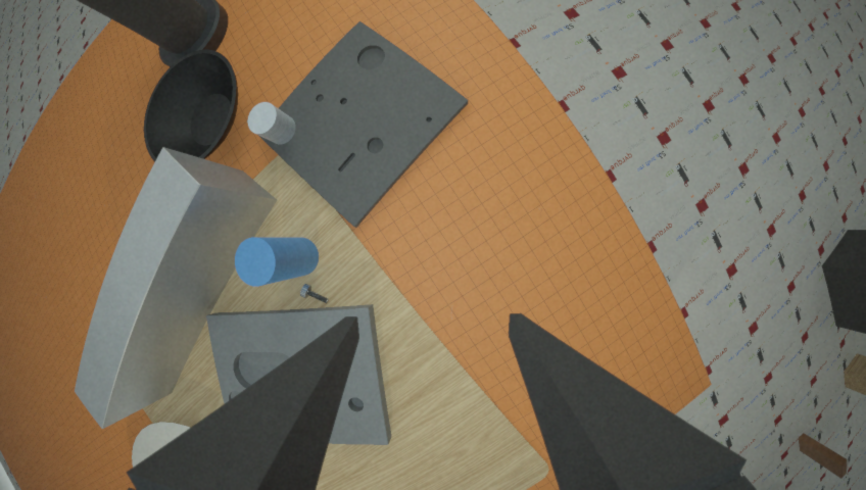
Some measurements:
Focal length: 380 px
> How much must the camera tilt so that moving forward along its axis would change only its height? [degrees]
5
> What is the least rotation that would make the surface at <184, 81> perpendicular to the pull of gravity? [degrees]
56
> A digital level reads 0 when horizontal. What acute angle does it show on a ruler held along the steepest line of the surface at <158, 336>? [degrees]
90
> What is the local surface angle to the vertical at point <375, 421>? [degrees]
90
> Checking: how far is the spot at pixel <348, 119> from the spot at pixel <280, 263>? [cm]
13.7
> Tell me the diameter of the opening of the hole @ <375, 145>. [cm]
1.4
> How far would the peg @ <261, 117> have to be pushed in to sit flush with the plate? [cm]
3.8
